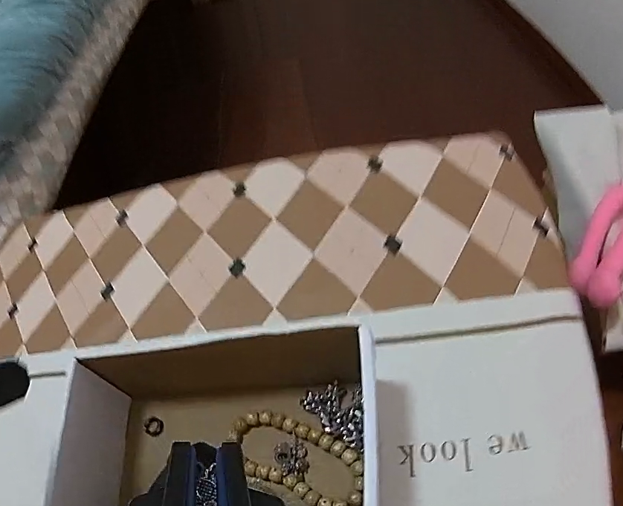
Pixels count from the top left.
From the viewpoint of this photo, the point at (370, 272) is 32.9 centimeters away.
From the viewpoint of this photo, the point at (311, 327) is 23.1 centimeters away.
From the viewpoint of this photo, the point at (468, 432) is 25.1 centimeters away.
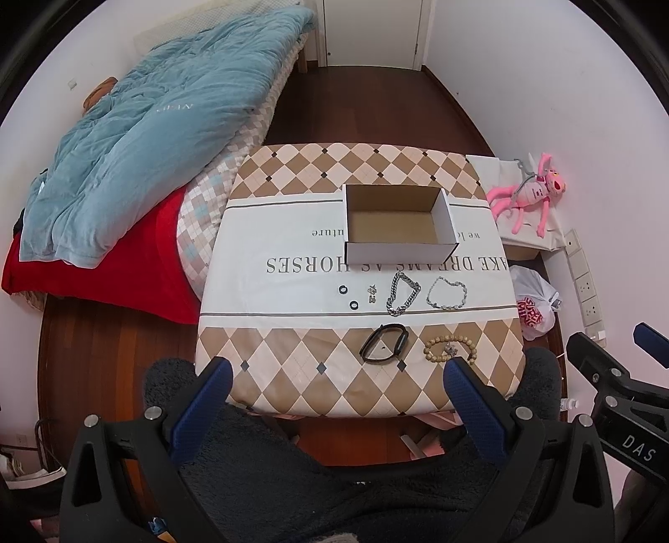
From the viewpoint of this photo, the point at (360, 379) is 36.0 centimeters away.
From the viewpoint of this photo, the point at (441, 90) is 146.1 centimeters away.
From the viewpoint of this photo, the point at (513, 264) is 88.4 centimeters away.
